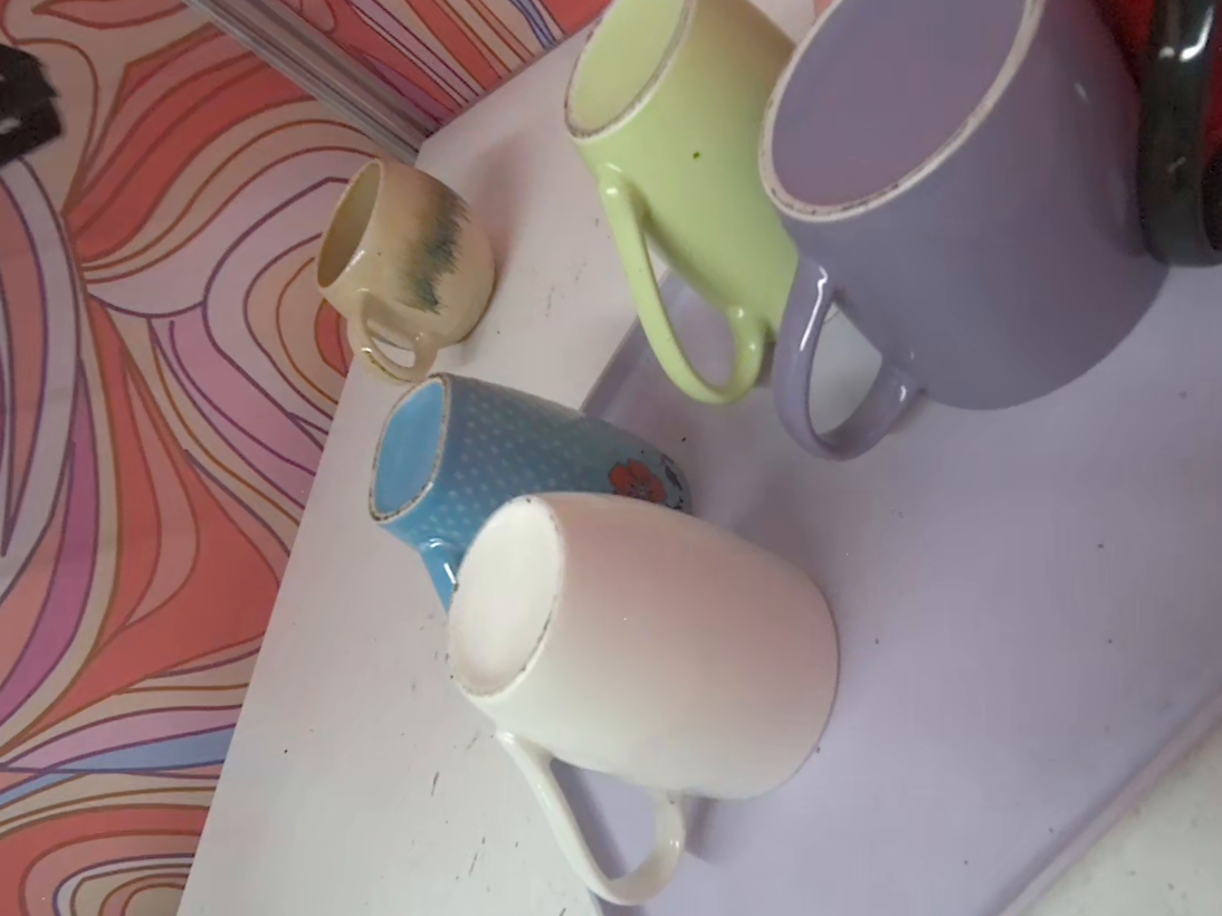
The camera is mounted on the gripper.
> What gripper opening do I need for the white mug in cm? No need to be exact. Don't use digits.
Eleven centimetres
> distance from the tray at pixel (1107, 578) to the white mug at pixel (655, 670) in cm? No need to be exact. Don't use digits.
Twelve centimetres
